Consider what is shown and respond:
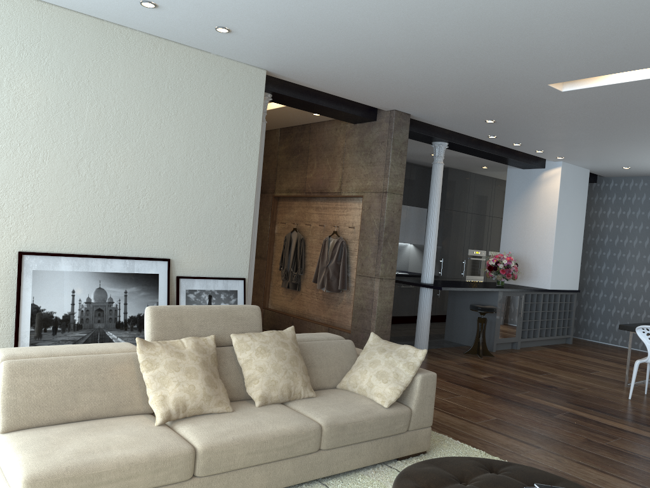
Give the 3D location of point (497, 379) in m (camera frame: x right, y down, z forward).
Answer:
(1.99, 1.56, 6.49)

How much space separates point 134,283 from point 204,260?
26.7 inches

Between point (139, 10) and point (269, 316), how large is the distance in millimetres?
4983

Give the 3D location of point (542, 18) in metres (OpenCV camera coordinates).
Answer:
(1.42, -1.47, 3.67)

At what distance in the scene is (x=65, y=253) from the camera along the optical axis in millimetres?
4367

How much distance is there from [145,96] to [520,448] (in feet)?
13.4

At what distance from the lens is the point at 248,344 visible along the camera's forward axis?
353 centimetres

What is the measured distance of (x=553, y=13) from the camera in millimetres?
3588

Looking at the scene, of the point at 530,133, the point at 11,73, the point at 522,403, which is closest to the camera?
the point at 11,73

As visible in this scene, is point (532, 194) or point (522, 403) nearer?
point (522, 403)

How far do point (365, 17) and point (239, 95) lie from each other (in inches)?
67.7

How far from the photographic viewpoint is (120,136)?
4.59 m

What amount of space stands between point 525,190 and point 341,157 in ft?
12.7

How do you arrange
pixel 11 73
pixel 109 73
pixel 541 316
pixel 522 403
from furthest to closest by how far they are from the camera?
pixel 541 316 > pixel 522 403 > pixel 109 73 > pixel 11 73

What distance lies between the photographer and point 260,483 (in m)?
3.00

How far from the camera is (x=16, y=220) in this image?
13.6 ft

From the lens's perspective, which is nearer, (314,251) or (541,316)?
(314,251)

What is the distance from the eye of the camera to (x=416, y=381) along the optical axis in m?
3.79

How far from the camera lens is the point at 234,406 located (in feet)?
11.0

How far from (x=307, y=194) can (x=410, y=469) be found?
5345 millimetres

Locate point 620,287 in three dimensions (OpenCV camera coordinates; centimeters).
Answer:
(522, 77, 994)

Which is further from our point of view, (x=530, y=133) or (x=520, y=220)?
(x=520, y=220)

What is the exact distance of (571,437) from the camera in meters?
4.60
